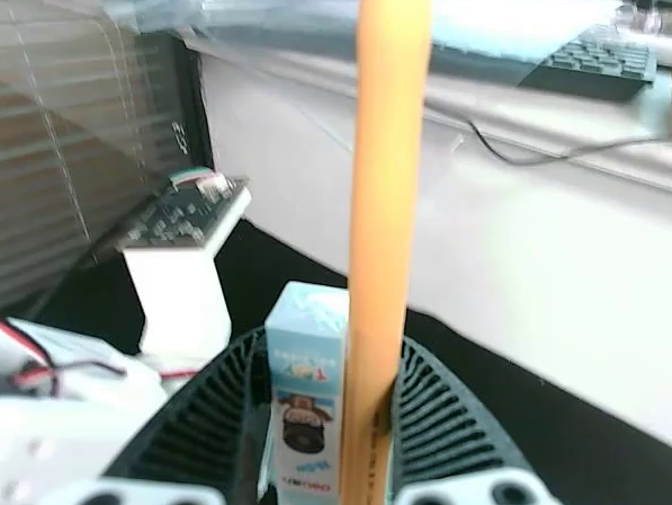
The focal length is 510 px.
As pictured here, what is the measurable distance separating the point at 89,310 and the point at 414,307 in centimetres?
40.2

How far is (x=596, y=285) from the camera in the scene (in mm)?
430

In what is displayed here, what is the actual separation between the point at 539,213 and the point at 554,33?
14.8 cm

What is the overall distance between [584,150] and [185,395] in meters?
0.34

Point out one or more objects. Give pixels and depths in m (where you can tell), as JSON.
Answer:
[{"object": "yellow pencil", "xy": [384, 212]}, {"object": "small blue box", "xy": [304, 405], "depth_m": 0.118}]

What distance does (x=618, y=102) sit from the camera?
1.187 feet

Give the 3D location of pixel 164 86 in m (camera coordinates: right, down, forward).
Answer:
(-0.231, -0.224, 0.692)

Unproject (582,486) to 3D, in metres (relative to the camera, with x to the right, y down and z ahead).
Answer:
(0.210, 0.199, 0.436)

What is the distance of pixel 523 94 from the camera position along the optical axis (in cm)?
38.9

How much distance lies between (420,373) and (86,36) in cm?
63.2

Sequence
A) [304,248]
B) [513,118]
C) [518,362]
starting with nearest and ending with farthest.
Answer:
[513,118] → [518,362] → [304,248]

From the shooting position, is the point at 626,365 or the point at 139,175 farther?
the point at 139,175

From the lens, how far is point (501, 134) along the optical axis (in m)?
0.41

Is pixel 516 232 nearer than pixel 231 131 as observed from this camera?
Yes

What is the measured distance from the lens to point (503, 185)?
44.2cm

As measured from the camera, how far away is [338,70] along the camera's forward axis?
1.575 feet

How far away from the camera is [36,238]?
639 mm

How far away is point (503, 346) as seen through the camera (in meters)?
0.54
